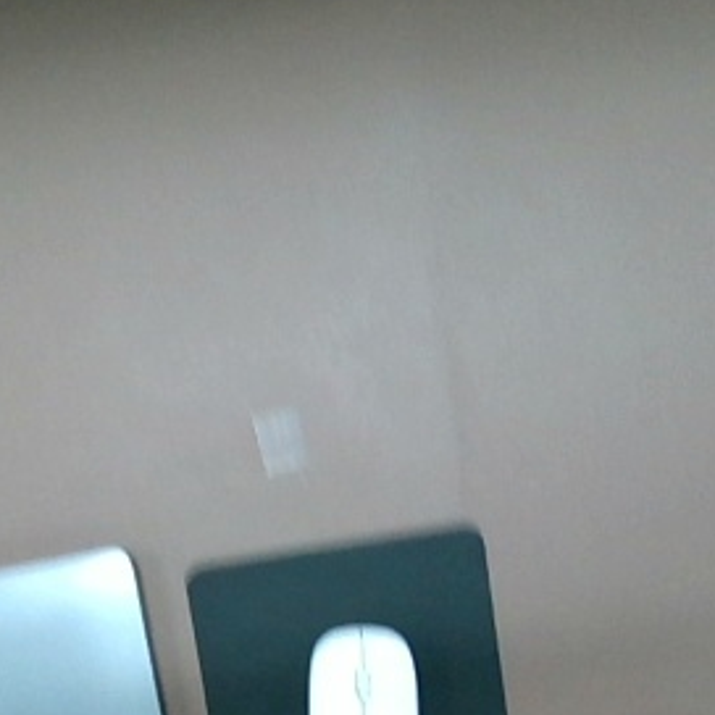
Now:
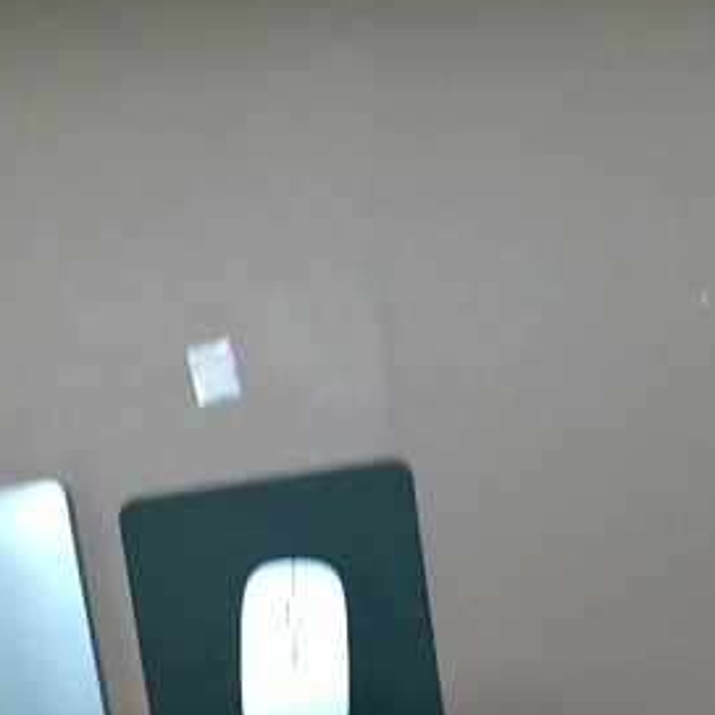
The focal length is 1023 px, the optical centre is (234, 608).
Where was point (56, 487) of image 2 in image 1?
[122, 555]
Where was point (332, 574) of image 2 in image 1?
[401, 641]
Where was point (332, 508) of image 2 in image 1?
[401, 574]
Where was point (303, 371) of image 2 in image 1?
[371, 436]
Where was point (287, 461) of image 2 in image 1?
[356, 527]
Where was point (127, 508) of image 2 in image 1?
[195, 575]
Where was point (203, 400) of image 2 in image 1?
[270, 467]
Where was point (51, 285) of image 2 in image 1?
[116, 353]
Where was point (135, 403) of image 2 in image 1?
[201, 470]
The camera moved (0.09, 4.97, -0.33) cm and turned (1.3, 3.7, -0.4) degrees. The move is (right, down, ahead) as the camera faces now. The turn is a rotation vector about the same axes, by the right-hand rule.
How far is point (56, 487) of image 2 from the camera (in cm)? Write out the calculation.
Match in image 1: (122, 555)
Lens distortion: small
Without the rotation = (122, 555) rotated by (-1.3, -3.7, 0.4) degrees = (55, 577)
Disparity in y = 577 − 487 = 90 px
Pixels from centre = 577 − 608 = -31 px
Depth = (focal length × move down − pixels from centre × move ahead) / disparity = (1023 × 4.97 − (-31) × (-0.33)) / 90 = (5084.31 − 10.23) / 90 = 5074.08 / 90 = 56.4 cm
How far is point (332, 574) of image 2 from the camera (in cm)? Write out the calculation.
Match in image 1: (401, 641)
Lens distortion: small
Without the rotation = (401, 641) rotated by (-1.3, -3.7, 0.4) degrees = (334, 665)
Disparity in y = 665 − 574 = 91 px
Pixels from centre = 665 − 608 = 57 px
Depth = (focal length × move down − pixels from centre × move ahead) / disparity = (1023 × 4.97 − 57 × (-0.33)) / 91 = (5084.31 − (-18.81)) / 91 = 5103.12 / 91 = 56.1 cm
